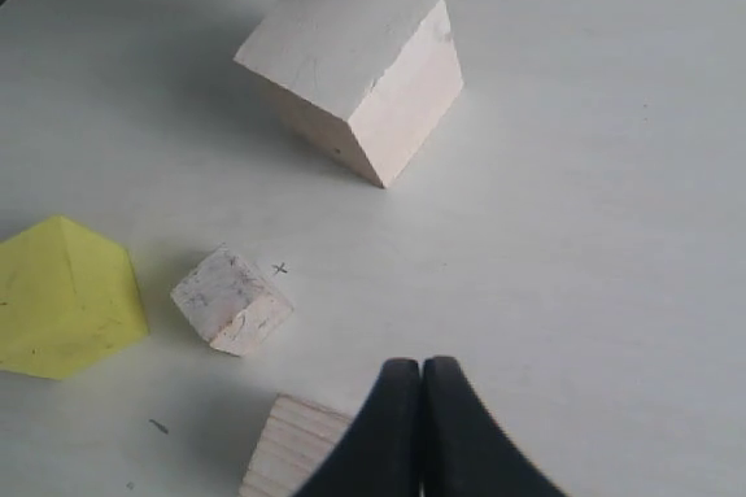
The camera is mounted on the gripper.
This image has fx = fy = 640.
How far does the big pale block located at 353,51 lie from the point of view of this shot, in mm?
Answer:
319 mm
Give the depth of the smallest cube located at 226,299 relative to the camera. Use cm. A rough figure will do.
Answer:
33 cm
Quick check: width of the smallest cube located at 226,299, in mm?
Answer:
53 mm
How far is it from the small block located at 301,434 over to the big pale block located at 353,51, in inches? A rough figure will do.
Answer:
7 in
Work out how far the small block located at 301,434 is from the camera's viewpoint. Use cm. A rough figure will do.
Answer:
29 cm
